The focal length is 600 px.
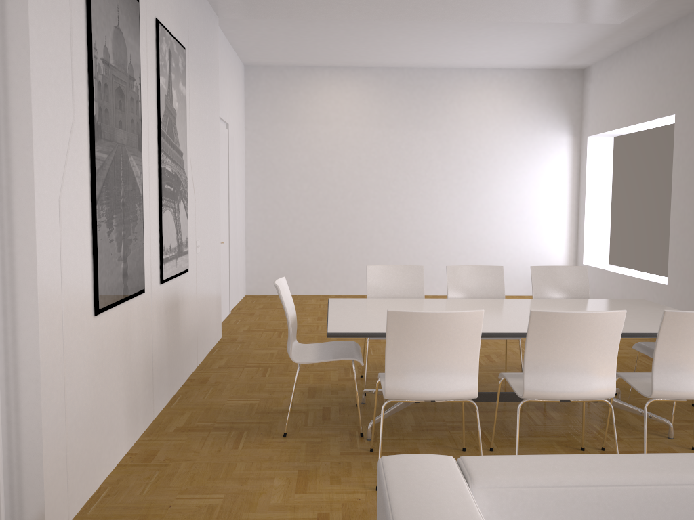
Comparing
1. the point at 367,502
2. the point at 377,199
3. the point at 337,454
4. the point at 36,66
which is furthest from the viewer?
the point at 377,199

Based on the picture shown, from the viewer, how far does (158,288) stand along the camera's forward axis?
13.4ft

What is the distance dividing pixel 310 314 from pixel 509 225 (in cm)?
361

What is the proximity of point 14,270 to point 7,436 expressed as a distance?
68cm

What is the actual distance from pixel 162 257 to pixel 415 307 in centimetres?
177

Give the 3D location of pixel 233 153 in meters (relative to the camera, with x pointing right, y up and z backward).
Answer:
(-1.54, 1.27, -8.13)

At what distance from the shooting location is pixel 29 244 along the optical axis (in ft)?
7.83

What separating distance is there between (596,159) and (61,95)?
8222 mm

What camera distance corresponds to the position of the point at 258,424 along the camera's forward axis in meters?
3.91

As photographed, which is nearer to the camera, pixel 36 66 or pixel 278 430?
pixel 36 66

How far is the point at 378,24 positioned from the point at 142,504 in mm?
5741

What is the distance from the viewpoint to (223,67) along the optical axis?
7398mm

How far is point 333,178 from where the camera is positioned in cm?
924

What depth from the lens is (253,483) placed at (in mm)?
3087

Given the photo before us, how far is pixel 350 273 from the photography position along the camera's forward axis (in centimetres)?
936

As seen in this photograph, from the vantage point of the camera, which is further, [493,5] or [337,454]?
[493,5]

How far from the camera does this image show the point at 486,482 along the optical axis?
129 centimetres

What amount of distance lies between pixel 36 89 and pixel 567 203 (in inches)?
330

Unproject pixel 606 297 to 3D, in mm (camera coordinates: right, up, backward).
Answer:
(3634, -702, -8401)

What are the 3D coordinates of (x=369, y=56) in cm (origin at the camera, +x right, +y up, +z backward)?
(32, 269, -847)

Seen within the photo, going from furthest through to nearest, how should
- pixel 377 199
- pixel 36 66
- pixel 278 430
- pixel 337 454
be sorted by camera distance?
pixel 377 199 → pixel 278 430 → pixel 337 454 → pixel 36 66

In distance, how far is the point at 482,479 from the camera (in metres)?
1.30
